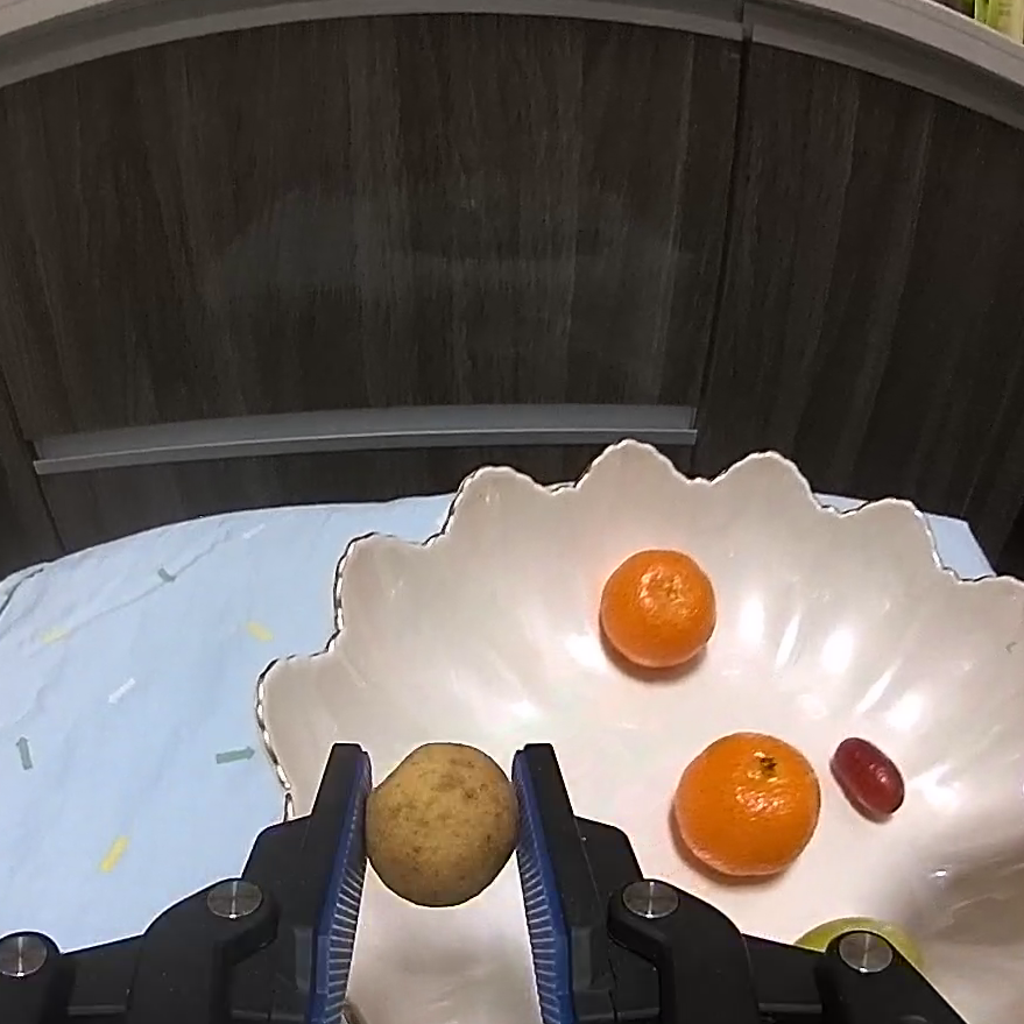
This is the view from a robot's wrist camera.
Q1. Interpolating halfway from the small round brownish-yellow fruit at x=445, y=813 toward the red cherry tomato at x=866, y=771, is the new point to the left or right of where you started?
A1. right

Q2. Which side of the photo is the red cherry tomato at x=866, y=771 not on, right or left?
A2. left

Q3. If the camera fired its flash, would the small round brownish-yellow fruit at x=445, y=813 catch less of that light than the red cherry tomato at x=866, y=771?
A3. no

